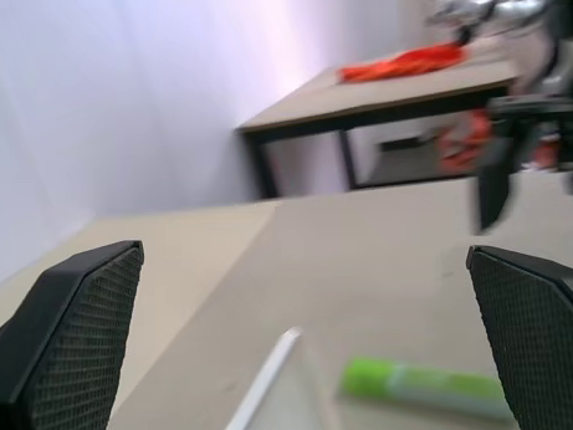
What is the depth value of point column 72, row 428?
It's roughly 6.6cm from the lens.
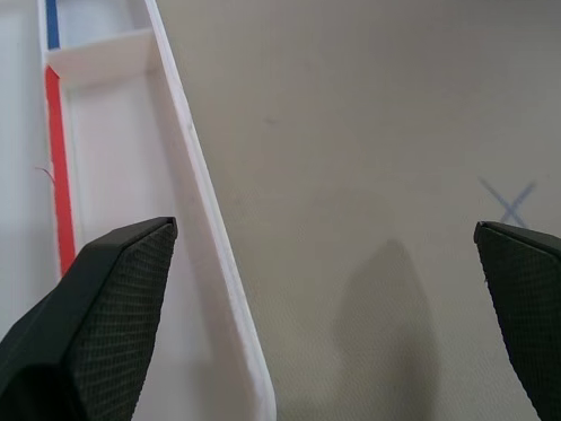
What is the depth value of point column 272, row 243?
It's roughly 12.6cm from the lens.
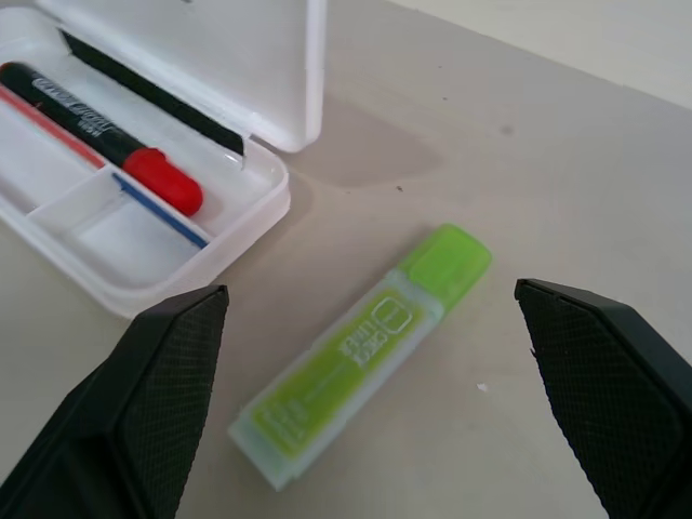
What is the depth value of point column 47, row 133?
It's roughly 20.0cm from the lens.
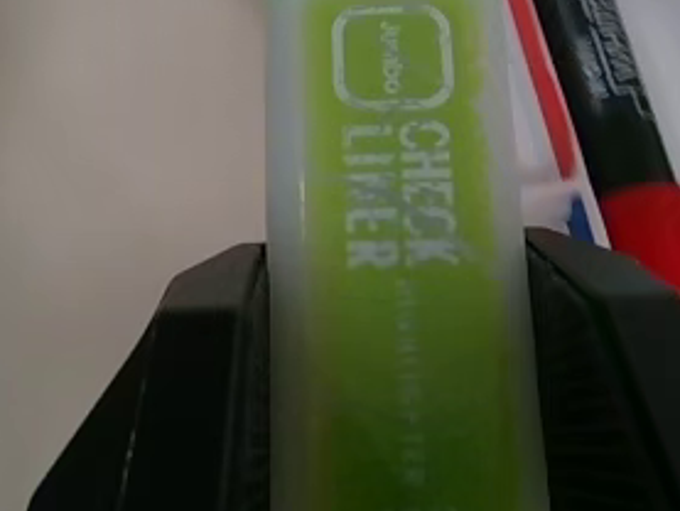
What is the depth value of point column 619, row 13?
It's roughly 20.5cm from the lens.
